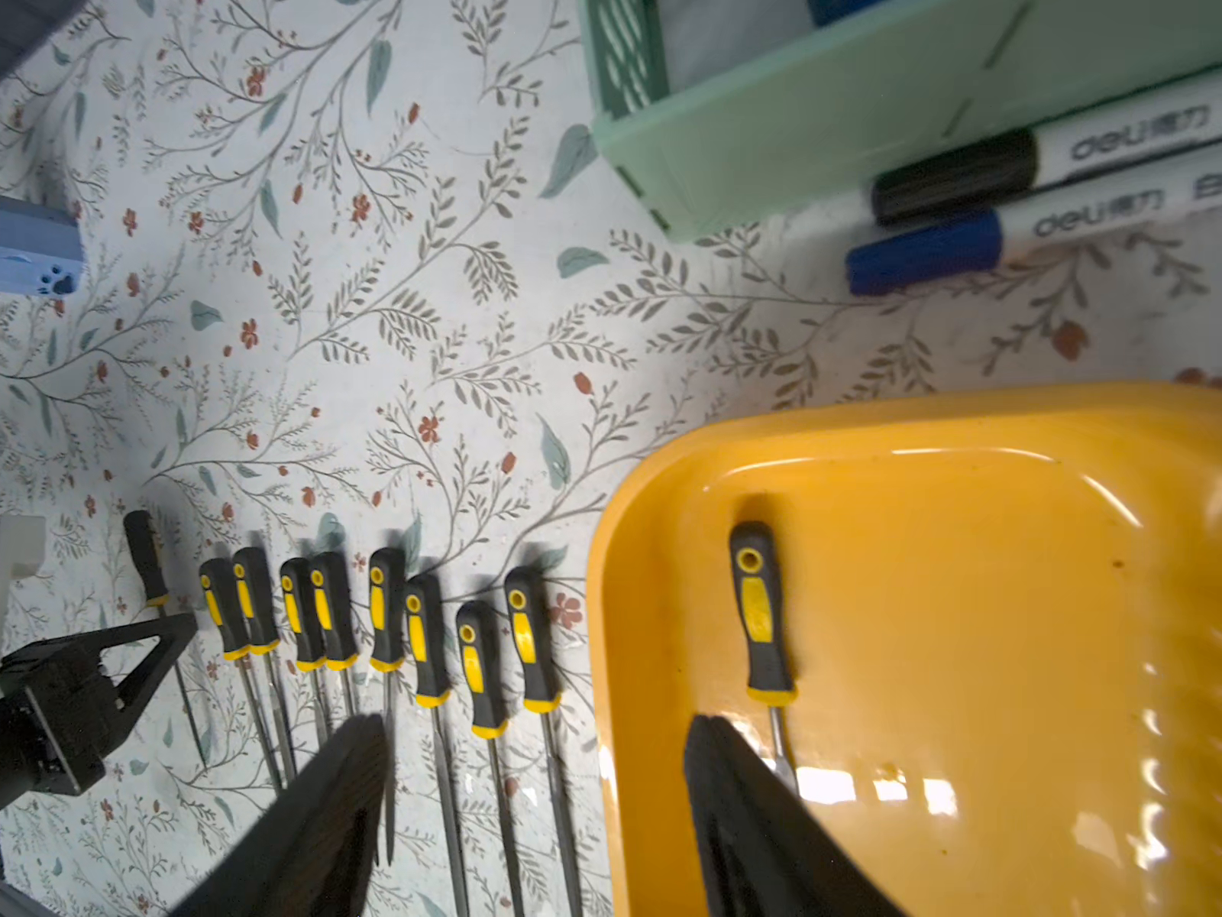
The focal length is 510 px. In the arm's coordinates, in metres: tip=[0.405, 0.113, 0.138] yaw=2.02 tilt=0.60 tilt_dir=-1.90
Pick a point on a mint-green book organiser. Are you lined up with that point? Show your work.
Mint-green book organiser: pixel (916, 78)
Spot straight below the gripper: (673, 573)
Offset right in the image ≈ 0.063 m
Offset up in the image ≈ 0.129 m
Image right, in the arm's axes = (cos(yaw), sin(yaw)) = (cos(2.02), sin(2.02)) = (-0.434, 0.901)
Image up, in the arm's axes = (-sin(yaw), cos(yaw)) = (-0.901, -0.434)
Move = offset right × image right + offset up × image up = 0.063 × (-0.434, 0.901) + 0.129 × (-0.901, -0.434) = (-0.144, 0.001) m
Goal = tip + move = (0.405, 0.113) + (-0.144, 0.001) = (0.261, 0.114) m
Length of the move = √((-0.144)² + 0.001²) = 0.144 m
Lined up (within 0.02 m)? 0.144 ≥ 0.02, so no
